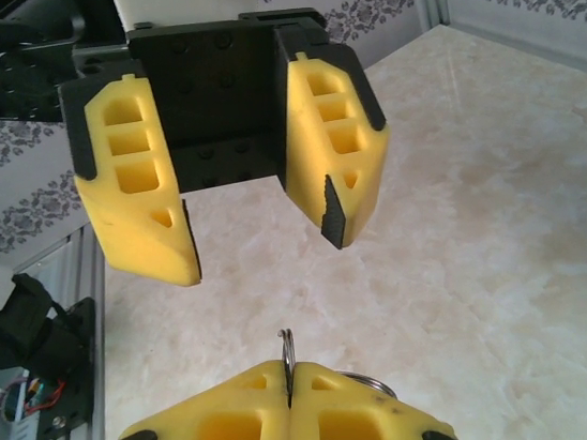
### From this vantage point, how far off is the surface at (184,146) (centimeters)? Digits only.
17.3

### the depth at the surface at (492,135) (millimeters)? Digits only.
517

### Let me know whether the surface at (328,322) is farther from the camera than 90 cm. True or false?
False

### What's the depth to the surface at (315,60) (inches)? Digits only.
5.8

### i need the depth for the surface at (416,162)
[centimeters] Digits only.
54.0

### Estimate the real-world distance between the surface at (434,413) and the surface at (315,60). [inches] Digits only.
11.9

